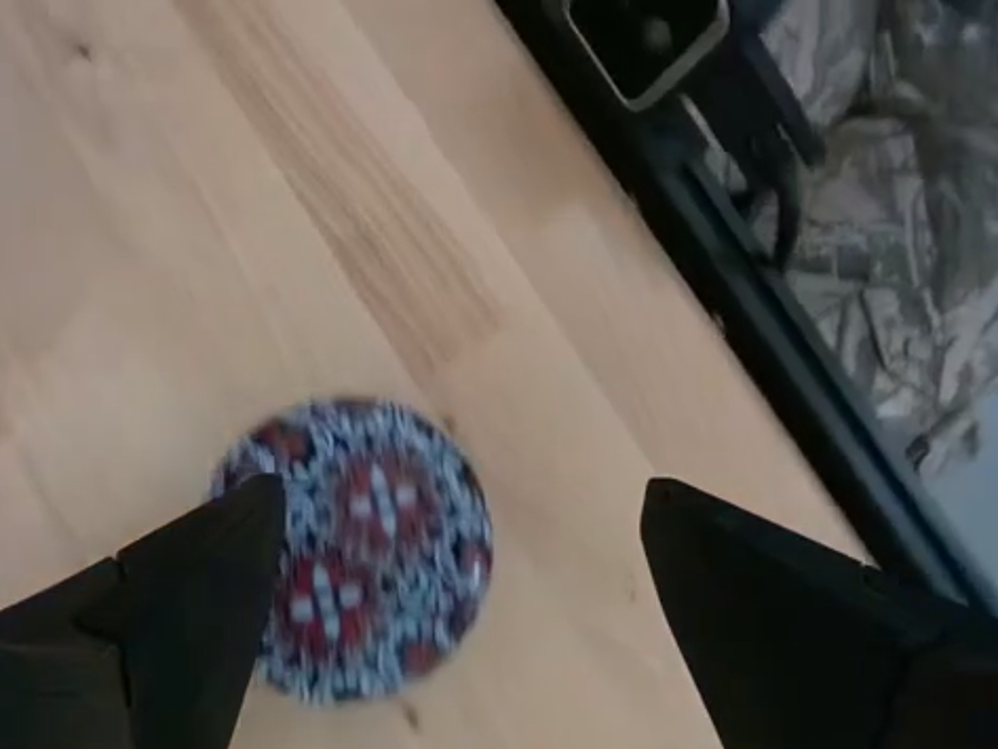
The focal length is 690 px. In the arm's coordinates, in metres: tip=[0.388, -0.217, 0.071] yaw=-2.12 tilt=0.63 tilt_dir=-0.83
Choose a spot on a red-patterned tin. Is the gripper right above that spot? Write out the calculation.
Red-patterned tin: pixel (359, 543)
Spot straight below the gripper: (419, 518)
Error right in the picture ≈ -0.012 m
Error up in the picture ≈ -0.005 m
Picture right, in the arm's axes = (cos(yaw), sin(yaw)) = (cos(-2.12), sin(-2.12)) = (-0.522, -0.853)
Picture up, in the arm's axes = (-sin(yaw), cos(yaw)) = (0.853, -0.522)
Move = error right × picture right + error up × picture up = -0.012 × (-0.522, -0.853) + (-0.005) × (0.853, -0.522) = (0.002, 0.013) m
Target = tip + move = (0.388, -0.217) + (0.002, 0.013) = (0.390, -0.204) m
Distance to move = √(0.002² + 0.013²) = 0.013 m
Lined up (within 0.02 m)? 0.013 < 0.02, so yes
